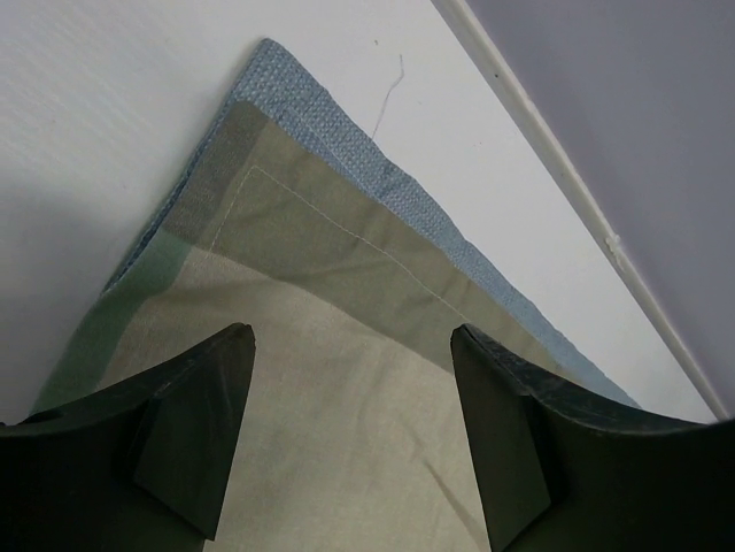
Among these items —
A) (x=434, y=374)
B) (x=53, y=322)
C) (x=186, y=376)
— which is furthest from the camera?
(x=434, y=374)

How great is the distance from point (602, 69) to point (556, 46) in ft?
0.105

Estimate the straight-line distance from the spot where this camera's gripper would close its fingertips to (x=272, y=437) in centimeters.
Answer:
6.2

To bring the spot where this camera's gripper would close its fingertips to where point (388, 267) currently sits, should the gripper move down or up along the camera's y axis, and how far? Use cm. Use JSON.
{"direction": "up", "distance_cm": 2.3}

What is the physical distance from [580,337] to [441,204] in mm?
181

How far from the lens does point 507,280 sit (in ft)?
0.926

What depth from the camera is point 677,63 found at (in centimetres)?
25.2

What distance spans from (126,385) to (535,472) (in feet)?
0.271

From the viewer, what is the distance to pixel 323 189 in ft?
0.616

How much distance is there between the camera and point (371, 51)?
21.5 cm

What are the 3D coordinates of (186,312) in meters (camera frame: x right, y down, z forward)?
(-0.064, 0.010, 0.155)

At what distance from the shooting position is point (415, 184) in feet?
0.744

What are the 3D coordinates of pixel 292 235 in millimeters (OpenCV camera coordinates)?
(-31, -19, 179)

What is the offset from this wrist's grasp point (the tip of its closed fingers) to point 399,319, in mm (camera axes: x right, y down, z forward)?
(19, 1, 67)

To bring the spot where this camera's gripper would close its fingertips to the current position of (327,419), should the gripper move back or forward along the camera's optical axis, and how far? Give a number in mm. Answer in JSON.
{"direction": "forward", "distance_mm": 44}

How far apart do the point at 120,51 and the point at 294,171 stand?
0.229 ft

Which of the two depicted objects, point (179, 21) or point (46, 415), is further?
point (179, 21)

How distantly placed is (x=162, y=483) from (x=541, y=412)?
0.073m

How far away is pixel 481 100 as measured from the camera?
269 millimetres

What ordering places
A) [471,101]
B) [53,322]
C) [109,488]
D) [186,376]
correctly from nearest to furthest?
[109,488]
[186,376]
[53,322]
[471,101]

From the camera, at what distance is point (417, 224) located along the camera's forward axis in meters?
0.225

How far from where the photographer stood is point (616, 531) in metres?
0.059

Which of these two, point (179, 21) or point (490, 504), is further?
point (179, 21)

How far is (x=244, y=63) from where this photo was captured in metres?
0.173

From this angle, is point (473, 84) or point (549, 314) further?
point (549, 314)

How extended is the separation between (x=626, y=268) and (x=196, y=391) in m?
0.420

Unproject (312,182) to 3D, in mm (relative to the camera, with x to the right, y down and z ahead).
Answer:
(-24, -41, 185)
